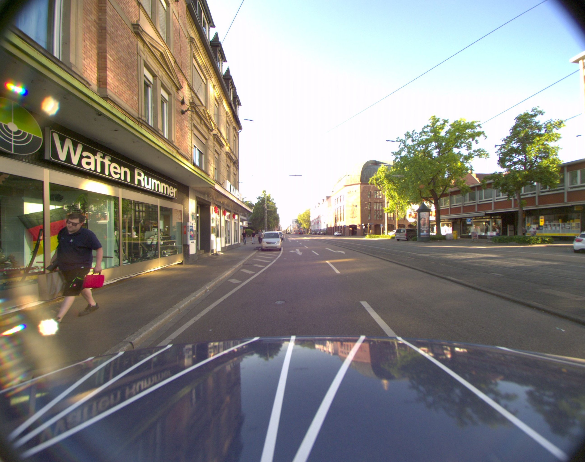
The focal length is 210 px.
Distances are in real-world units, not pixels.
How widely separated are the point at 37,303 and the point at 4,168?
91.4 inches

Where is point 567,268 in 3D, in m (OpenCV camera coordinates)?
(10.53, 1.35, 7.90)

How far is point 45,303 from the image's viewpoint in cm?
327

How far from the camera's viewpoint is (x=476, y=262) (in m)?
9.48

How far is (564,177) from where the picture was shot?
68.2 ft

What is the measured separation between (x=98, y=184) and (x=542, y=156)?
3323 cm

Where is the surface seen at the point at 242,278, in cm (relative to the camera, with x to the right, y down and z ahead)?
(-187, 166, 756)

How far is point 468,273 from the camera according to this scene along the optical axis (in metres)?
7.11

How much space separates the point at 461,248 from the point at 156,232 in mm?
23185

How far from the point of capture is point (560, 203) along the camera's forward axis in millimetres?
21142

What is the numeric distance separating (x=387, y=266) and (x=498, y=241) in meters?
21.2

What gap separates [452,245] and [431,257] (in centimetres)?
1622

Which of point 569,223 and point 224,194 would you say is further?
point 569,223

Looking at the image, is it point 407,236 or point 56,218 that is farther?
point 407,236

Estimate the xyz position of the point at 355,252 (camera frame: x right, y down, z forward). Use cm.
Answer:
(449, 136, 1498)

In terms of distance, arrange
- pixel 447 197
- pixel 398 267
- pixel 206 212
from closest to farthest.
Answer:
1. pixel 398 267
2. pixel 206 212
3. pixel 447 197

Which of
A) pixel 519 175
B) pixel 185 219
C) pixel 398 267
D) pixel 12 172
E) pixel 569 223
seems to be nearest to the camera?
pixel 12 172

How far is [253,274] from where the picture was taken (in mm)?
8090

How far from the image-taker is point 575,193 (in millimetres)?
20130

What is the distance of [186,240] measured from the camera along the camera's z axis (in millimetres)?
9107

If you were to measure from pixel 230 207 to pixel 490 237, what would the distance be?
33.0 metres

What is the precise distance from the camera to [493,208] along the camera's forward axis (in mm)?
27585

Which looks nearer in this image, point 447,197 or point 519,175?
point 519,175
